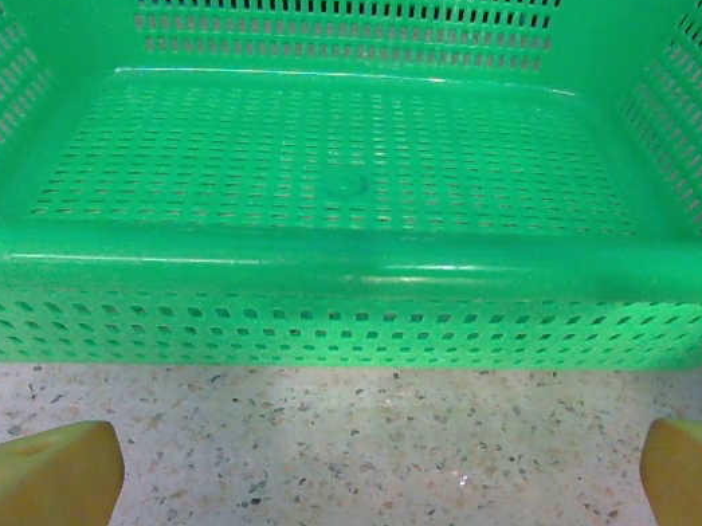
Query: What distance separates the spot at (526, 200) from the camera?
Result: The camera is 0.251 metres from the spot at (526, 200).
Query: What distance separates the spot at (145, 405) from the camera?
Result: The camera is 0.181 metres from the spot at (145, 405).
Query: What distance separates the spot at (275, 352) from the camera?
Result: The camera is 0.165 metres from the spot at (275, 352).
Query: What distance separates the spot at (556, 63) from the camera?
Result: The camera is 0.310 metres from the spot at (556, 63).
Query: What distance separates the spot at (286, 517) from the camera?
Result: The camera is 0.159 metres from the spot at (286, 517).
